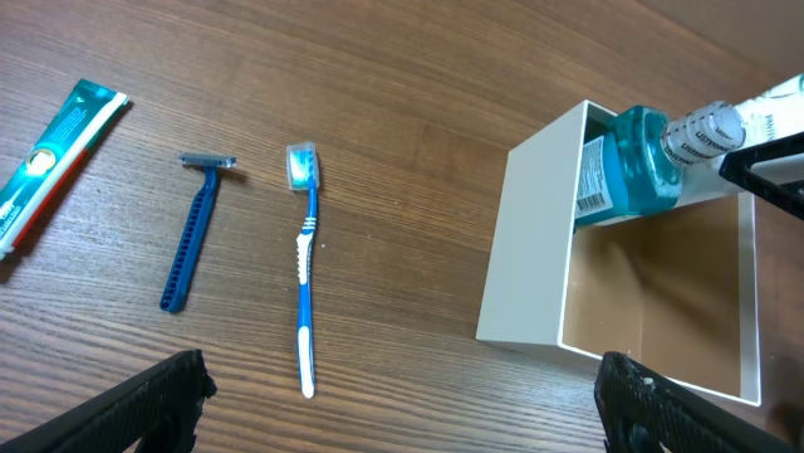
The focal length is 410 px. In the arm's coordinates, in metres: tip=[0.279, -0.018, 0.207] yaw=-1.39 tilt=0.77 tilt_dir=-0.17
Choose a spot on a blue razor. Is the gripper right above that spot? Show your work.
Blue razor: pixel (210, 162)
Spot straight below the gripper: (304, 344)
Offset right in the image ≈ -0.076 m
Offset up in the image ≈ 0.125 m
Image right, in the arm's axes = (cos(yaw), sin(yaw)) = (cos(-1.39), sin(-1.39)) = (0.180, -0.984)
Image up, in the arm's axes = (-sin(yaw), cos(yaw)) = (0.984, 0.180)
Move = offset right * image right + offset up * image up = -0.076 * (0.180, -0.984) + 0.125 * (0.984, 0.180) = (0.109, 0.097) m
Goal = tip + move = (0.279, -0.018) + (0.109, 0.097) = (0.388, 0.079) m
Length of the move = sqrt(0.109^2 + 0.097^2) = 0.146 m
Lined up (within 0.02 m)? 0.146 >= 0.02, so no
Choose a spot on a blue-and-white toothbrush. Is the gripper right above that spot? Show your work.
Blue-and-white toothbrush: pixel (303, 161)
Spot straight below the gripper: (304, 344)
Offset right in the image ≈ -0.011 m
Offset up in the image ≈ 0.135 m
Image right, in the arm's axes = (cos(yaw), sin(yaw)) = (cos(-1.39), sin(-1.39)) = (0.180, -0.984)
Image up, in the arm's axes = (-sin(yaw), cos(yaw)) = (0.984, 0.180)
Move = offset right * image right + offset up * image up = -0.011 * (0.180, -0.984) + 0.135 * (0.984, 0.180) = (0.131, 0.035) m
Goal = tip + move = (0.279, -0.018) + (0.131, 0.035) = (0.410, 0.017) m
Length of the move = sqrt(0.131^2 + 0.035^2) = 0.136 m
Lined up (within 0.02 m)? 0.136 >= 0.02, so no
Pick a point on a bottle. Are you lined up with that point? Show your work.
Bottle: pixel (637, 157)
Spot straight below the gripper: (304, 344)
Offset right in the image ≈ 0.200 m
Offset up in the image ≈ 0.126 m
Image right, in the arm's axes = (cos(yaw), sin(yaw)) = (cos(-1.39), sin(-1.39)) = (0.180, -0.984)
Image up, in the arm's axes = (-sin(yaw), cos(yaw)) = (0.984, 0.180)
Move = offset right * image right + offset up * image up = 0.200 * (0.180, -0.984) + 0.126 * (0.984, 0.180) = (0.160, -0.174) m
Goal = tip + move = (0.279, -0.018) + (0.160, -0.174) = (0.439, -0.192) m
Length of the move = sqrt(0.160^2 + (-0.174)^2) = 0.236 m
Lined up (within 0.02 m)? 0.236 >= 0.02, so no
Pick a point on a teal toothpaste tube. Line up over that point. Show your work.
Teal toothpaste tube: pixel (93, 102)
Spot straight below the gripper: (304, 344)
Offset right in the image ≈ -0.155 m
Offset up in the image ≈ 0.159 m
Image right, in the arm's axes = (cos(yaw), sin(yaw)) = (cos(-1.39), sin(-1.39)) = (0.180, -0.984)
Image up, in the arm's axes = (-sin(yaw), cos(yaw)) = (0.984, 0.180)
Move = offset right * image right + offset up * image up = -0.155 * (0.180, -0.984) + 0.159 * (0.984, 0.180) = (0.129, 0.181) m
Goal = tip + move = (0.279, -0.018) + (0.129, 0.181) = (0.408, 0.163) m
Length of the move = sqrt(0.129^2 + 0.181^2) = 0.222 m
Lined up before moving (within 0.02 m)? 0.222 >= 0.02, so no
